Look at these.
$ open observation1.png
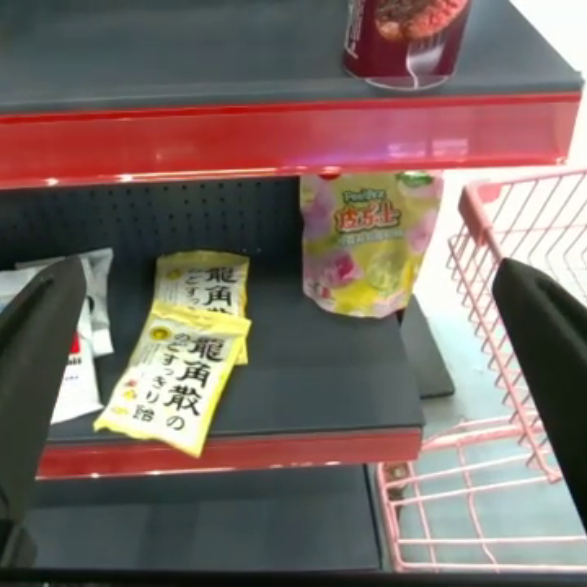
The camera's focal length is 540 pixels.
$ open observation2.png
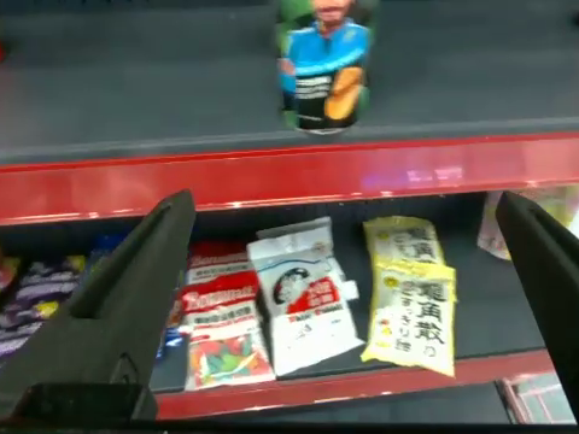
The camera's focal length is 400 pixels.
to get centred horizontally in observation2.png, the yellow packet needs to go left.
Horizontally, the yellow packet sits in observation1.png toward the left.
